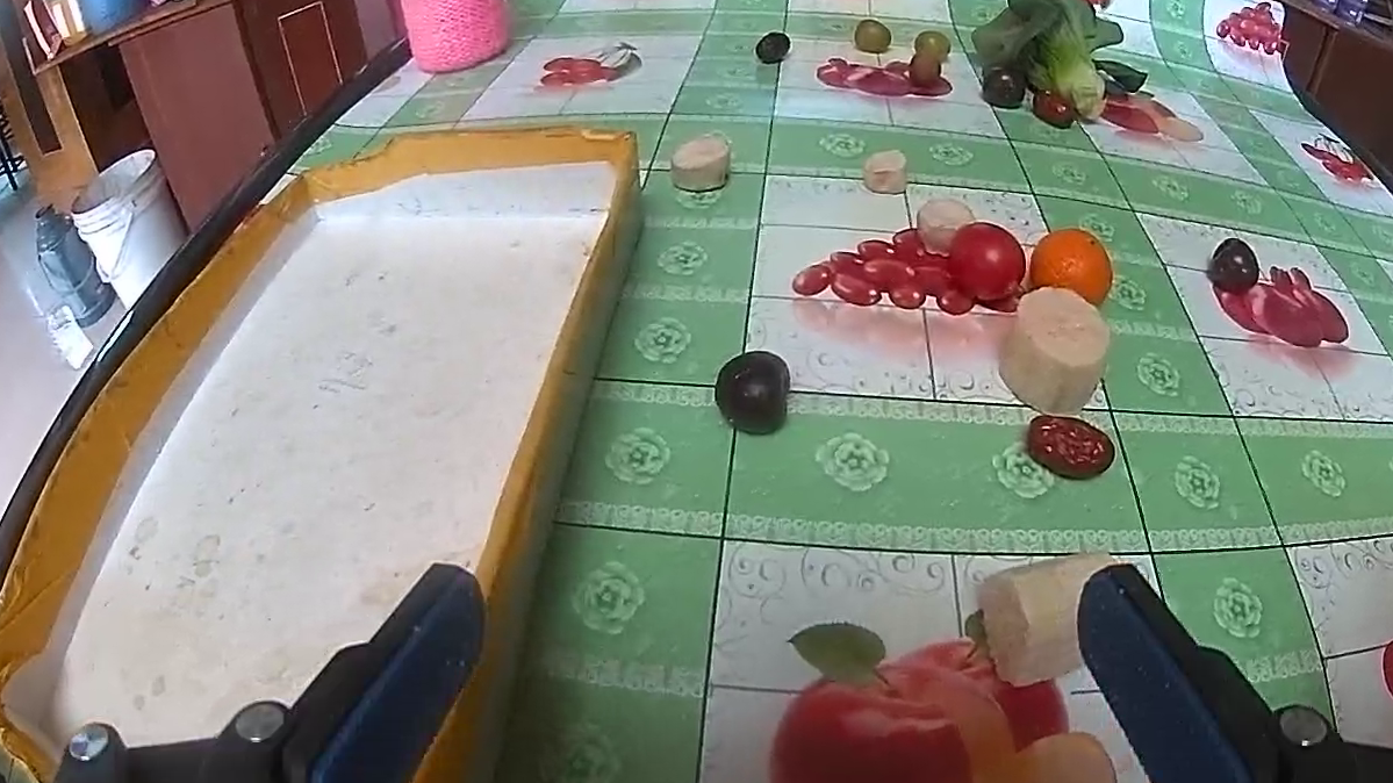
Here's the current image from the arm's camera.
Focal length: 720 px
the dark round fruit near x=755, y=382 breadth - 2.3 cm
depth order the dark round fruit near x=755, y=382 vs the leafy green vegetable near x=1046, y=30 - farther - the leafy green vegetable
